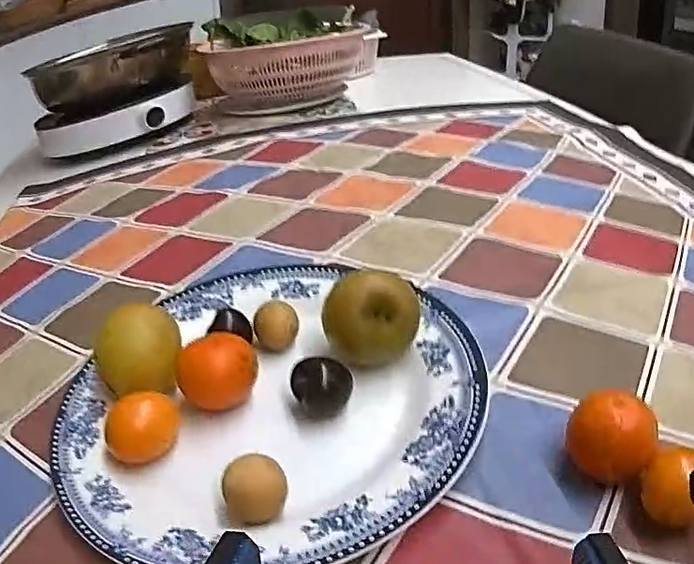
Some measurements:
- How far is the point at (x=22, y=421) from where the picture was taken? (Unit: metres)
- around 0.29 m
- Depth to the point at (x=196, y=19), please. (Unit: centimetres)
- around 172 cm
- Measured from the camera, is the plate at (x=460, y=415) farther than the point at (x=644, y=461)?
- yep
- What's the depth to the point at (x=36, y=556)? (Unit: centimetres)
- around 21 cm
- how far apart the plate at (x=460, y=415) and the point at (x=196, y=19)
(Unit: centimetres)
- around 183 cm
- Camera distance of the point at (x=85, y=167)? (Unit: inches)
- around 28 in
